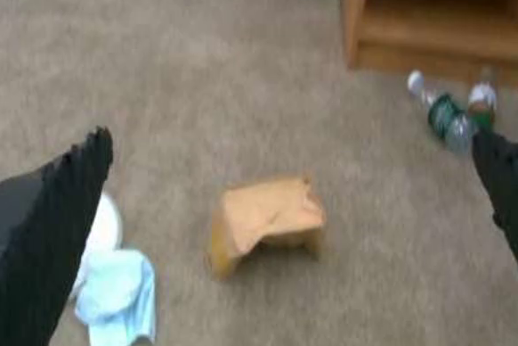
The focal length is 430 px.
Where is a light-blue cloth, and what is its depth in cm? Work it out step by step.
Location: (117, 311)
Opposite edges: (75, 306), (154, 304)
Span in pixels = sqrt((154 - 75)^2 + (306 - 304)^2) = 79 px
Real span ≈ 10.0 cm
Depth = focal length * real span / span in pixels = 430 * 10.0 / 79 = 54.4 cm
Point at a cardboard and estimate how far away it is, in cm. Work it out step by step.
Location: (279, 210)
Opposite edges: (210, 237), (322, 210)
Span in pixels = sqrt((322 - 210)^2 + (237 - 210)^2) = 115 px
Real span ≈ 15.8 cm
Depth = focal length * real span / span in pixels = 430 * 15.8 / 115 = 59.1 cm
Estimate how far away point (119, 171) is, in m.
0.732
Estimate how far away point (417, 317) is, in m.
0.585
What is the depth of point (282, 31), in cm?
106.7
